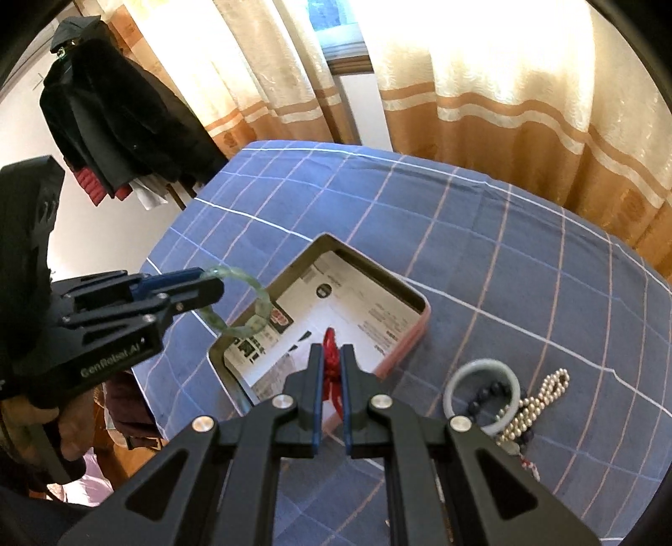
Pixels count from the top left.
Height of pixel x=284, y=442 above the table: 18.3 cm
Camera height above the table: 25.4 cm
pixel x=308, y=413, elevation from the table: 17.6 cm
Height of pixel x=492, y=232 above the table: 0.0 cm
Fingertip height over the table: 12.9 cm
